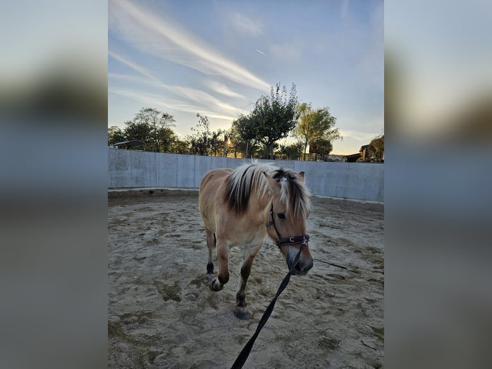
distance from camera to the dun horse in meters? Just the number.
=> 2.32
